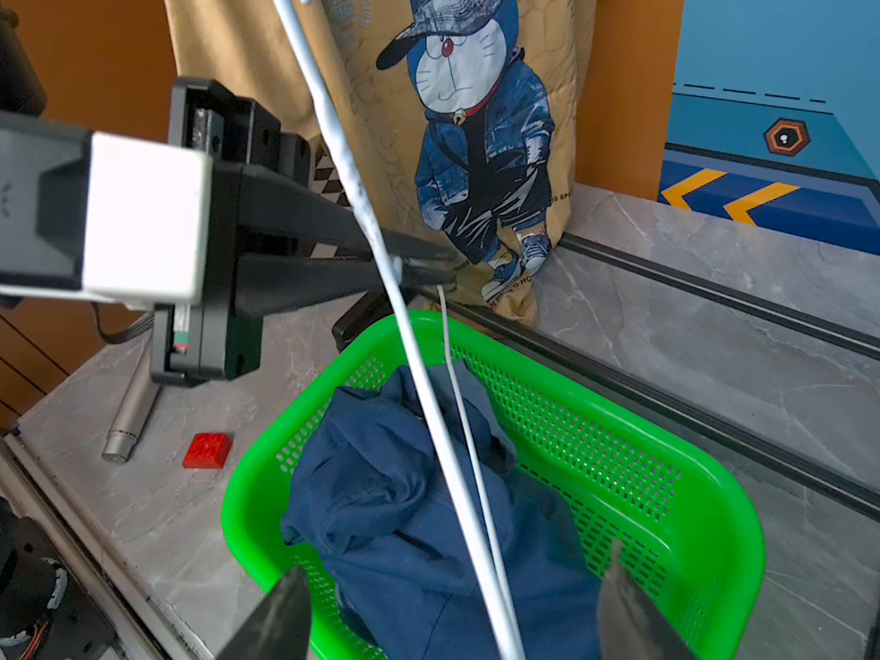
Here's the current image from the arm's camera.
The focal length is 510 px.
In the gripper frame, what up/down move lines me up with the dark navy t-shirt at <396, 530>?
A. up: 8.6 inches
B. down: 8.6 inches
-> B. down: 8.6 inches
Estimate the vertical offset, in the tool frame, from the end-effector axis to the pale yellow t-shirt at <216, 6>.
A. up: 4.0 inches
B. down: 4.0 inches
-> A. up: 4.0 inches
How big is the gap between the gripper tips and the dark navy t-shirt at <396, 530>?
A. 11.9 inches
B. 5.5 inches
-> A. 11.9 inches
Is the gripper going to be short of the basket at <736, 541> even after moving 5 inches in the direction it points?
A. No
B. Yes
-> B. Yes
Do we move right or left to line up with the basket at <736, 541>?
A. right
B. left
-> A. right
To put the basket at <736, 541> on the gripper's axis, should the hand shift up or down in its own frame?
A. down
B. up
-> A. down
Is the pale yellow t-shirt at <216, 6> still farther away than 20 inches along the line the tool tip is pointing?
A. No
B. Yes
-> A. No
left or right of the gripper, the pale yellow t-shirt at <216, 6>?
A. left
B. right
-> A. left
